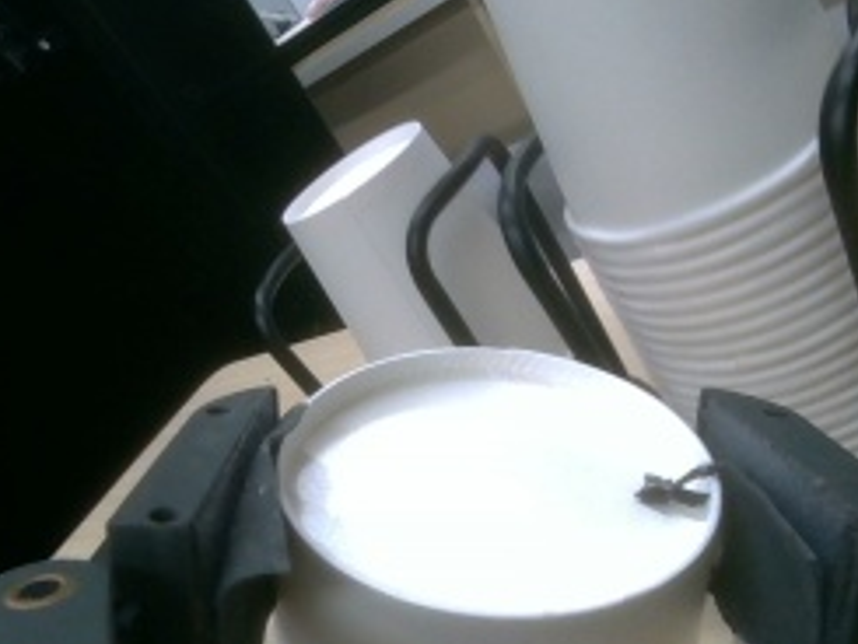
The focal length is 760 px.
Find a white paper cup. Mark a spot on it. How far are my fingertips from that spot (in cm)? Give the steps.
Where the fingertips would meet: pixel (476, 432), depth ≈ 11.2 cm
White paper cup: pixel (492, 603), depth ≈ 7.4 cm
Forward = object depth - fingertip depth = 7.4 - 11.2 = -3.8 cm
Right of the fingertips ≈ -0.1 cm
Down from the fingertips ≈ 1.4 cm
Straight-line distance = sqrt(forward^2 + right^2 + down^2) = sqrt((-3.8)^2 + (-0.1)^2 + 1.4^2) = 4.1 cm
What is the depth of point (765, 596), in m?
0.083
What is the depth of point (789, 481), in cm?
8.0
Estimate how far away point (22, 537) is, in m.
1.242
